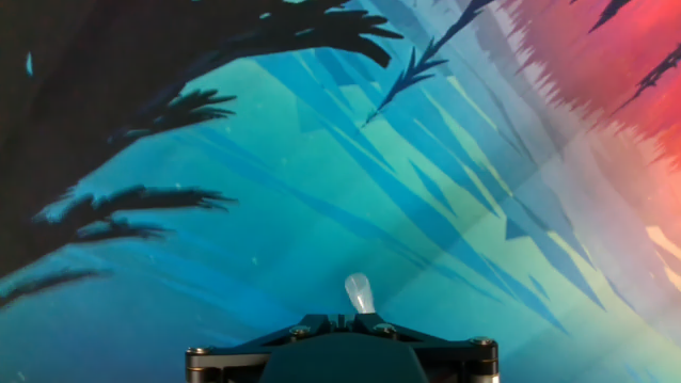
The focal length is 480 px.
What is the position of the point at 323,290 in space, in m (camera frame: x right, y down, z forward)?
(-0.011, 0.064, 0.309)

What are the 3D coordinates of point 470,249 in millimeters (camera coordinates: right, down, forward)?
(85, 38, 315)

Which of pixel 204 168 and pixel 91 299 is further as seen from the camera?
pixel 91 299

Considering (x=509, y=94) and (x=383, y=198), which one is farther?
(x=383, y=198)

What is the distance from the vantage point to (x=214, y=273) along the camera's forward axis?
0.932ft

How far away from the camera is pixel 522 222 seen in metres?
0.311

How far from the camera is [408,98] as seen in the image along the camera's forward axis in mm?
248

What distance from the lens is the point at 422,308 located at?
1.106 feet

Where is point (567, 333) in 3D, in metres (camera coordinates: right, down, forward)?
(0.183, 0.115, 0.389)

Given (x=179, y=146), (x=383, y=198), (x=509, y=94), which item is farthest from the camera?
(x=383, y=198)

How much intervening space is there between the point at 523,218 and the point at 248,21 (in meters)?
0.206

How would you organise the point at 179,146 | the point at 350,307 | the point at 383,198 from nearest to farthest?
the point at 179,146
the point at 383,198
the point at 350,307

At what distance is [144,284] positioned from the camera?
278 mm

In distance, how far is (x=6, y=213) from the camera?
0.239 m

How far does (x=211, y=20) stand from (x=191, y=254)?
129 millimetres

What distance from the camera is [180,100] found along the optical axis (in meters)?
0.227

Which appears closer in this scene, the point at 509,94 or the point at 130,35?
the point at 130,35

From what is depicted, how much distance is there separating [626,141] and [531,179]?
61 mm

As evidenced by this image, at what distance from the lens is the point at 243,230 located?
0.893 feet

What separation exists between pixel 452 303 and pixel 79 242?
0.782ft

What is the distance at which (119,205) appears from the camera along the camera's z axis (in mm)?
249

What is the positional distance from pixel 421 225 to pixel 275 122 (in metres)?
0.113

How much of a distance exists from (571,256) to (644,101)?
11.6cm
